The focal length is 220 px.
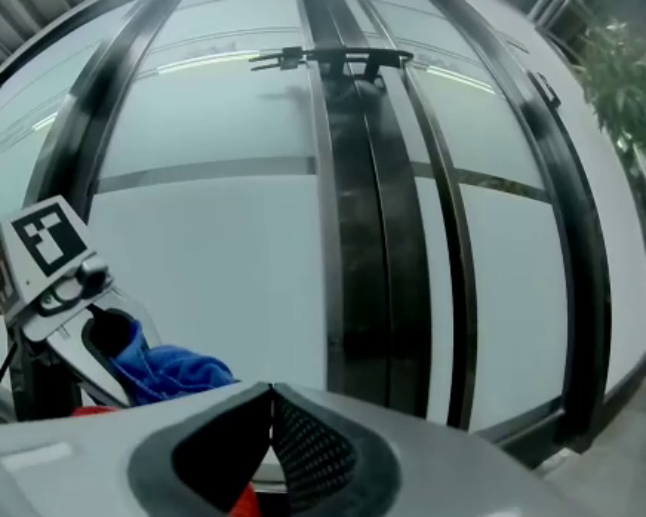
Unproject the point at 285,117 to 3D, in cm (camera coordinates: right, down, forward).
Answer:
(-8.1, -35.2, 50.5)

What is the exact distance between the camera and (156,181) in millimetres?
416

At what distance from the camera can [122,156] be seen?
41.6 centimetres

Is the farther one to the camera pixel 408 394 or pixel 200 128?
pixel 200 128

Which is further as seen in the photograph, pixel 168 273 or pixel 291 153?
pixel 291 153

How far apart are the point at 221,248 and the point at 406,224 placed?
0.389 m

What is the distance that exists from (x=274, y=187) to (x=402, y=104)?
0.450 metres

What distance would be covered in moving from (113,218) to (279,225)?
40.3 cm

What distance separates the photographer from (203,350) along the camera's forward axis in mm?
361

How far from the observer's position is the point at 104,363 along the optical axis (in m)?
0.115

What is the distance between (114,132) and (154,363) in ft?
2.335

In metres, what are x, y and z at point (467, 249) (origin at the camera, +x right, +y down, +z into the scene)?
(0.266, -0.018, 0.393)

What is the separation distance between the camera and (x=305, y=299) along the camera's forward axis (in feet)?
1.360

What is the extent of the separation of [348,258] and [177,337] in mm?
374

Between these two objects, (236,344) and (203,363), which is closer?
(203,363)

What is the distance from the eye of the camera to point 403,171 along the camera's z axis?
511mm

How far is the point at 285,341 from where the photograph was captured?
392 mm

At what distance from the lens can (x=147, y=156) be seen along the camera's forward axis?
1.398ft

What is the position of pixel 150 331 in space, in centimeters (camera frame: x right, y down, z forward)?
(-16.6, 7.1, 17.0)

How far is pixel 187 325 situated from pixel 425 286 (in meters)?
0.487

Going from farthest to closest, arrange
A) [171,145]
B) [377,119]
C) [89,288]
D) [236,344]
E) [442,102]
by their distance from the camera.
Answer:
[442,102] > [377,119] > [171,145] > [236,344] > [89,288]

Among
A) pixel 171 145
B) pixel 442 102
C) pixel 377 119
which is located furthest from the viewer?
pixel 442 102

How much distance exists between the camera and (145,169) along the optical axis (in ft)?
1.371
